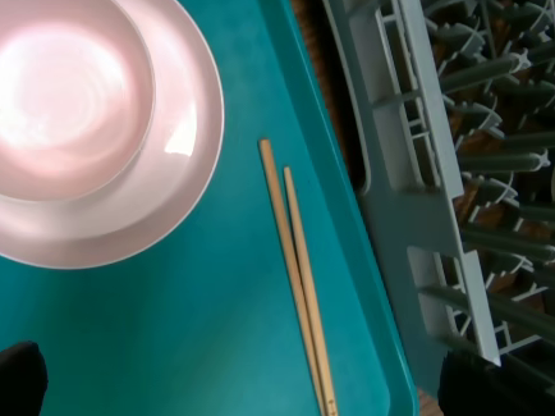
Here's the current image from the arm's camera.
1. Nudging the bowl at column 33, row 81 so it sits nearer the image's vertical centre line means moving it which way, left or right?
1: right
2: left
1: right
2. Does moving the plate at column 85, row 233 to the image centre require decreasing its x-coordinate?
1: yes
2: no
2: no
